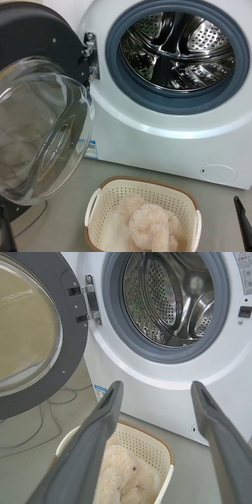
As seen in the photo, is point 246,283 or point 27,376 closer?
point 246,283

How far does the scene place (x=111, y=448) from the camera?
43.1cm

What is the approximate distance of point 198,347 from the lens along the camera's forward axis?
1.340ft

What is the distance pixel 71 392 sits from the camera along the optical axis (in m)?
0.98

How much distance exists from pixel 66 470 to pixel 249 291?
391mm

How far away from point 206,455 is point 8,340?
664mm

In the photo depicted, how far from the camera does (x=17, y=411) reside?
493 millimetres

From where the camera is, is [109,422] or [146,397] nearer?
[109,422]

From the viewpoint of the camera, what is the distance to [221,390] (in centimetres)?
41.4

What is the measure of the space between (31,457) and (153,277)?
85.1 centimetres

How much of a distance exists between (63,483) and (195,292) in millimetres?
793

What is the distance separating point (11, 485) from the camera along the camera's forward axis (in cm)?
61.0

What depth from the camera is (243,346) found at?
0.34m

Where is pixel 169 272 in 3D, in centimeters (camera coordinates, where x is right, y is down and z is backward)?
(17.9, -43.6, -68.3)

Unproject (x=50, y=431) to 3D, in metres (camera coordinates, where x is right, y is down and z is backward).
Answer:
(-0.313, 0.225, -0.780)

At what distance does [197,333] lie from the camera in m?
0.73

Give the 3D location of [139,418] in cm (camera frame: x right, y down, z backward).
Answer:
(5.4, 16.2, -70.2)

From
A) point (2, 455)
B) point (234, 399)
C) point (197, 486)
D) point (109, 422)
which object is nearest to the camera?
point (109, 422)

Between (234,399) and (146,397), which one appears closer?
(234,399)

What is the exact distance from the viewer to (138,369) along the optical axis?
0.57 meters

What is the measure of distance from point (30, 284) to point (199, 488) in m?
0.70

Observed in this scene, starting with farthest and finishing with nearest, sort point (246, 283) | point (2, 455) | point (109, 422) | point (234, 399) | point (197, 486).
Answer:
1. point (2, 455)
2. point (197, 486)
3. point (234, 399)
4. point (246, 283)
5. point (109, 422)

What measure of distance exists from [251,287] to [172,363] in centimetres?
25.6
